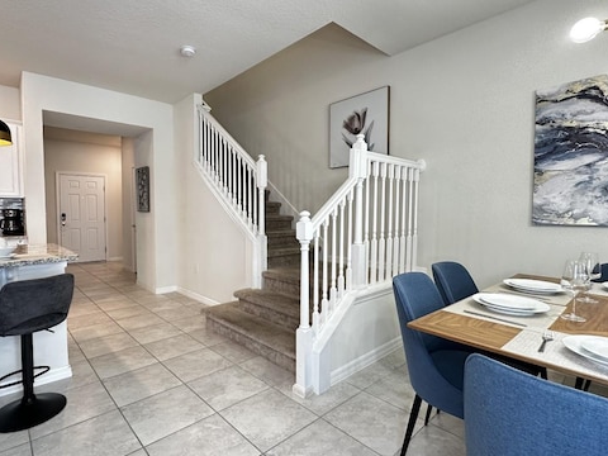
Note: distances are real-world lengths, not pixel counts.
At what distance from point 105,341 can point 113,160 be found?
6.04 metres

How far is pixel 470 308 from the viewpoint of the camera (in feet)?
5.80

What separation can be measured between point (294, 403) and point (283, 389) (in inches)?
7.0

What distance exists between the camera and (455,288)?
93.2 inches

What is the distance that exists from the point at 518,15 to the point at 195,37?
272 cm

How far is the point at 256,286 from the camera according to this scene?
12.0 ft

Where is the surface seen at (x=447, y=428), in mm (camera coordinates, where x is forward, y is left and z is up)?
(2082, -839, -1194)

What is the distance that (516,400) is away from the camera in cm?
85

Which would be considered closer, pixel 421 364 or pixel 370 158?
pixel 421 364

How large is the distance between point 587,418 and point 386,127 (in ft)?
10.6

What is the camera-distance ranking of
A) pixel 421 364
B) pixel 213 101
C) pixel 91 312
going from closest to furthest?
pixel 421 364 → pixel 91 312 → pixel 213 101

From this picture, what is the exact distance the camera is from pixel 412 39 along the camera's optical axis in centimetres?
327

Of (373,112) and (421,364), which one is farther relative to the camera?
(373,112)

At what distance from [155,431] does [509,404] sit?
6.14ft

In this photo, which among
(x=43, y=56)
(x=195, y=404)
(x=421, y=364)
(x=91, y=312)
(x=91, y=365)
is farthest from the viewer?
(x=91, y=312)

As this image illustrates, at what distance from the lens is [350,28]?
2.98m

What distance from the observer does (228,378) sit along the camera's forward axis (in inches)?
99.2

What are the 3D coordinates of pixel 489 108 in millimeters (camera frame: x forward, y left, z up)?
(3020, -1556, 1021)

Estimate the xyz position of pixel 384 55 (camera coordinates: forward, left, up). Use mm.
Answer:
(3640, -828, 1834)

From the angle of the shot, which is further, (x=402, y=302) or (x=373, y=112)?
(x=373, y=112)

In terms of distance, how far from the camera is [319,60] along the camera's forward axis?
13.7ft

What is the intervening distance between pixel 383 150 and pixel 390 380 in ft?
7.40

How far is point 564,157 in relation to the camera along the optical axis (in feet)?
8.89
